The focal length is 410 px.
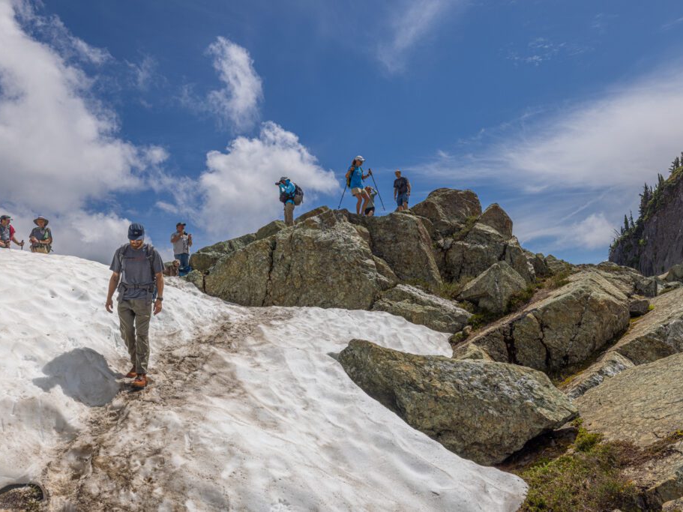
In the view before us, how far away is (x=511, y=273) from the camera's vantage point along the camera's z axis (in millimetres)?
16174

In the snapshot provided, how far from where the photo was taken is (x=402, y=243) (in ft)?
63.9

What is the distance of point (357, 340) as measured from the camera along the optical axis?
1032 centimetres

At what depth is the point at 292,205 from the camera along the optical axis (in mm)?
20126

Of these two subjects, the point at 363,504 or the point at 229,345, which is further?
the point at 229,345

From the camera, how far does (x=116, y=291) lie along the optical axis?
12.5 m

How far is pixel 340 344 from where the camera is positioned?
39.5ft

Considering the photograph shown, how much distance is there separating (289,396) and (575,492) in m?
5.32

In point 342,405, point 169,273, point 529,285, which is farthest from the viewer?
point 169,273

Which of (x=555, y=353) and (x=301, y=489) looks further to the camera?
(x=555, y=353)

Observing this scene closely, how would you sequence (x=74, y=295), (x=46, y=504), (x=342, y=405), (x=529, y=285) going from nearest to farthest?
(x=46, y=504)
(x=342, y=405)
(x=74, y=295)
(x=529, y=285)

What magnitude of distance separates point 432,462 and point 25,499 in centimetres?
608

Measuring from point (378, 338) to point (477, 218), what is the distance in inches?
500

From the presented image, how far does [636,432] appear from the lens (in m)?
7.05

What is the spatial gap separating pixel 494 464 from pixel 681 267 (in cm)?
2335

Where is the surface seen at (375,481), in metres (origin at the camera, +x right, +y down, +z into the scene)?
(0.56, 3.65, 6.55)

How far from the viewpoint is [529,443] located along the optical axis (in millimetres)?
8123

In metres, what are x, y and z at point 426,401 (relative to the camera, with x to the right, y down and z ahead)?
(1.77, 3.01, 8.39)

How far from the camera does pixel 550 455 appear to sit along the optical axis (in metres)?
7.66

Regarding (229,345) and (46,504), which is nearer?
(46,504)

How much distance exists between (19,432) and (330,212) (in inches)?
581

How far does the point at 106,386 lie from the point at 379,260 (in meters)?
12.3

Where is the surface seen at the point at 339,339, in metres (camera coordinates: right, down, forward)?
(-0.07, 2.64, 12.83)
